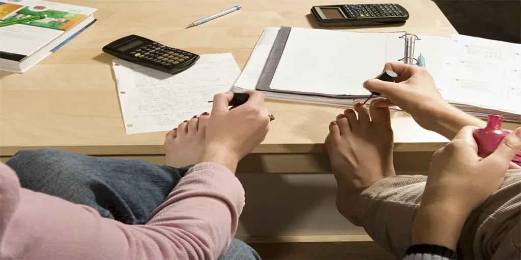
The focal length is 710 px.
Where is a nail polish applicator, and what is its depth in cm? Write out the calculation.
Location: (383, 78)
Endpoints: (363, 104), (393, 71)
Size in pixels = sqrt((393 - 363)**2 + (104 - 71)**2) = 45 px
Actual size ~ 6.9 cm
Distance from the camera = focal length * actual size / size in pixels = 710 * 6.9 / 45 = 108.9 cm
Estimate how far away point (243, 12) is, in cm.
140.0
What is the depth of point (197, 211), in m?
0.90
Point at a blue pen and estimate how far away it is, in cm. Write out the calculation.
Location: (214, 16)
Endpoints: (186, 26), (240, 6)
Size in pixels = sqrt((240 - 186)**2 + (26 - 6)**2) = 58 px
Actual size ~ 11.1 cm
Distance from the camera = focal length * actual size / size in pixels = 710 * 11.1 / 58 = 135.9 cm
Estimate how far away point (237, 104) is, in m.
1.07
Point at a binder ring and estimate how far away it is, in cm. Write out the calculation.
Location: (409, 48)
Endpoints: (409, 33), (409, 63)
Size in pixels = 63 - 33 = 30 px
Actual size ~ 5.0 cm
Distance from the camera = focal length * actual size / size in pixels = 710 * 5.0 / 30 = 118.3 cm
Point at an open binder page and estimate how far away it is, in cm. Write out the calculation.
Location: (334, 61)
Endpoints: (275, 71), (403, 48)
Size in pixels = sqrt((403 - 275)**2 + (71 - 48)**2) = 130 px
Actual size ~ 21.8 cm
Distance from the camera = focal length * actual size / size in pixels = 710 * 21.8 / 130 = 119.1 cm
